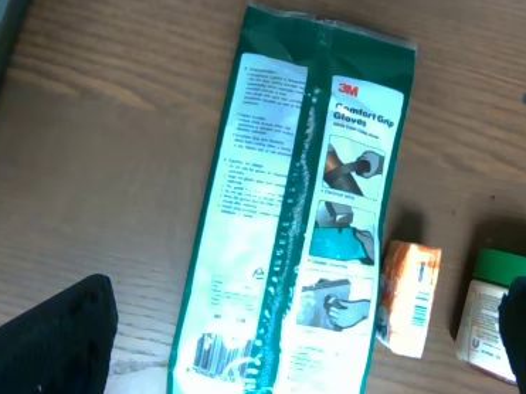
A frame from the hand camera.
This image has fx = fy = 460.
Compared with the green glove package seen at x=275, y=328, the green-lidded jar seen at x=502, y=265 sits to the right in the photo.
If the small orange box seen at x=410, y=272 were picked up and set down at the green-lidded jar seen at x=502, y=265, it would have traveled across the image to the right.
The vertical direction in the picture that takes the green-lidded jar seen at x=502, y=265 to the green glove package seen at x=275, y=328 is down.
